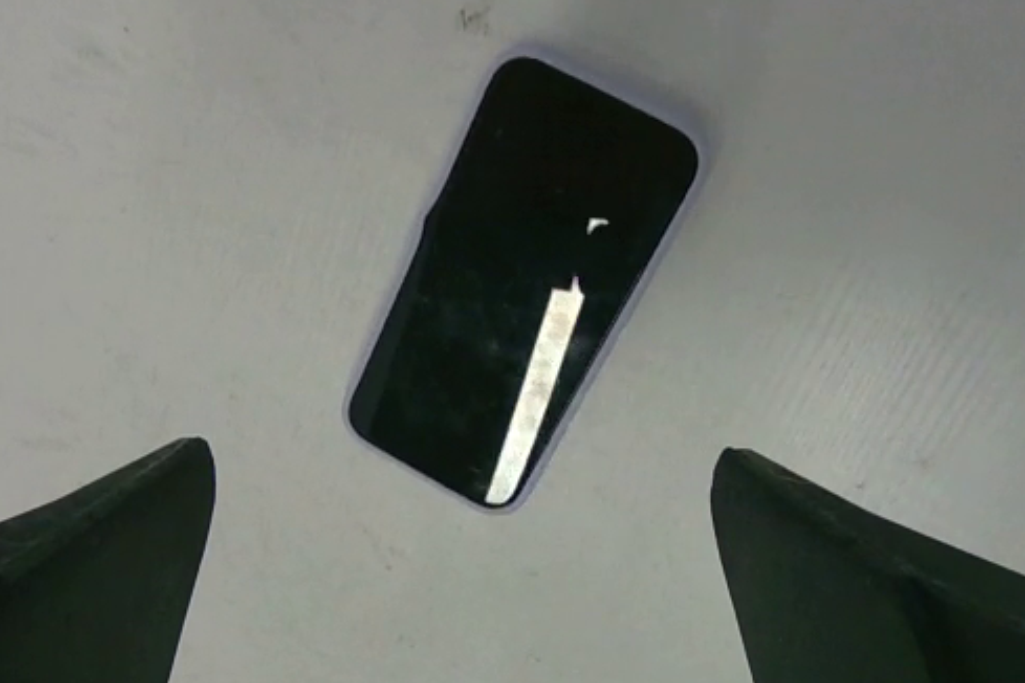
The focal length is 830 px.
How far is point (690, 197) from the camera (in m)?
0.26
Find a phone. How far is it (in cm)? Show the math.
Location: (548, 223)
Edge pixels: (421, 472), (609, 95)
Size in pixels = sqrt((609 - 421)**2 + (472 - 95)**2) = 421 px
Real size ~ 14.7 cm
Distance from the camera = focal length * real size / size in pixels = 830 * 14.7 / 421 = 29.0 cm
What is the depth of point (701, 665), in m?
0.31
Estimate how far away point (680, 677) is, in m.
0.31
